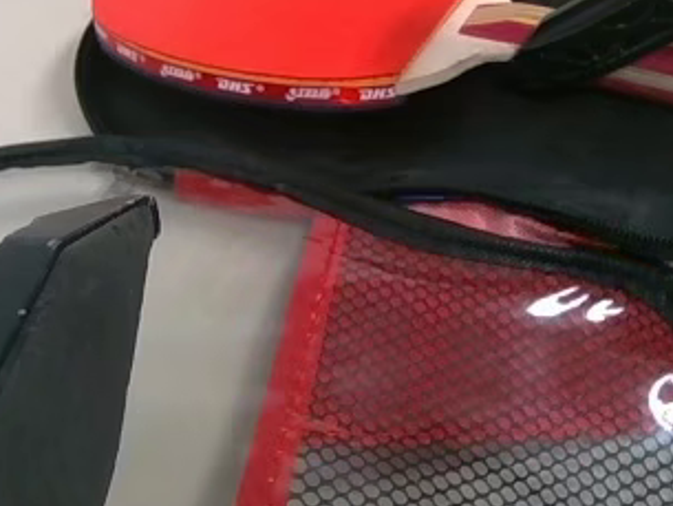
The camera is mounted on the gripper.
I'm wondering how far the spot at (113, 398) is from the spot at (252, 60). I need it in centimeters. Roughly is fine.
21
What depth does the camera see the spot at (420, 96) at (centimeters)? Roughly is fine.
30
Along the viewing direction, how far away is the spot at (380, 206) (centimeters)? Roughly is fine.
25
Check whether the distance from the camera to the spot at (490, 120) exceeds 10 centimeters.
Yep
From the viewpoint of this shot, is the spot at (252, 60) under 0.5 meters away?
Yep
